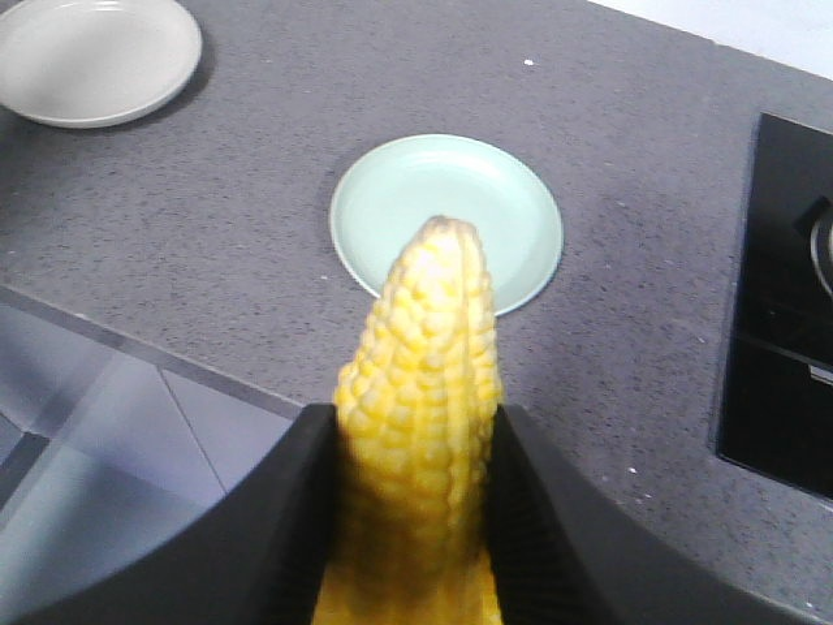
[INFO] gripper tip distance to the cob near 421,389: 0.9 inches
